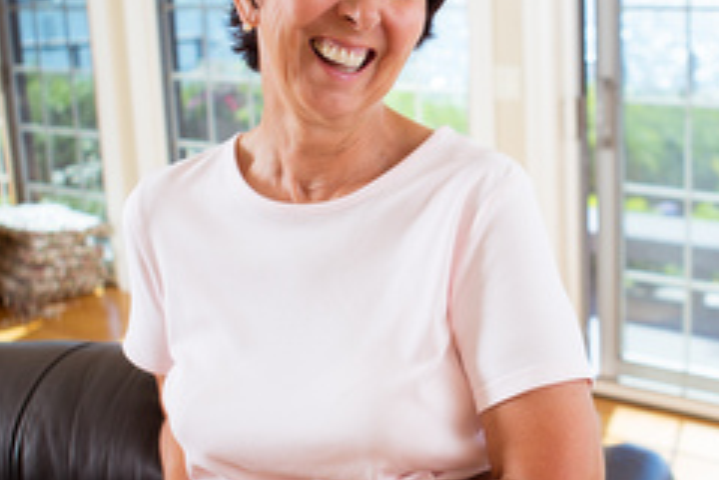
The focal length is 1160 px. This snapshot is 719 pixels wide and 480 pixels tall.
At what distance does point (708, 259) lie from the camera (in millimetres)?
3766

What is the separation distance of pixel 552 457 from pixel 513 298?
0.48ft

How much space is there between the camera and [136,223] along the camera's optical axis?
49.2 inches

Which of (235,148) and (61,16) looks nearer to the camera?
(235,148)

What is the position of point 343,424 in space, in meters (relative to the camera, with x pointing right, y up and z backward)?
(-0.01, -0.17, -1.07)

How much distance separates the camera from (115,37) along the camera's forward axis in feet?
18.2

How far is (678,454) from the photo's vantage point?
11.5 ft

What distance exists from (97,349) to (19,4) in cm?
511

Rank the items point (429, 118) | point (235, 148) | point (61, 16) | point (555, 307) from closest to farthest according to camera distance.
point (555, 307)
point (235, 148)
point (429, 118)
point (61, 16)

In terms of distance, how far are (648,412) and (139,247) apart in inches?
116

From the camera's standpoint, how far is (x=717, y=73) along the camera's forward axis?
3.59 m

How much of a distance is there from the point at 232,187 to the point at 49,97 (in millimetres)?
5226

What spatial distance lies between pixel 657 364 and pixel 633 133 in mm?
816

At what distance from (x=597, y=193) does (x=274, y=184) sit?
2925 millimetres

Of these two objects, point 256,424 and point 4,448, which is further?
point 4,448

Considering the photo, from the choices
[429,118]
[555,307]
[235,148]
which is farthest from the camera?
[429,118]

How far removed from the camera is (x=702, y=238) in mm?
3761

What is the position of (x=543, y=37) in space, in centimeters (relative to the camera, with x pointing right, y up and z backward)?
(62, 68, -388)

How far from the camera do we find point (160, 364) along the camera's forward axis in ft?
4.26

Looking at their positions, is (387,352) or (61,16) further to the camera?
(61,16)

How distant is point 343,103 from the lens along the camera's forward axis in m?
1.13

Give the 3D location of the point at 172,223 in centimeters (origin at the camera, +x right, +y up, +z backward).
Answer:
(-19, 2, -121)

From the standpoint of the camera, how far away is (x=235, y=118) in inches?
209
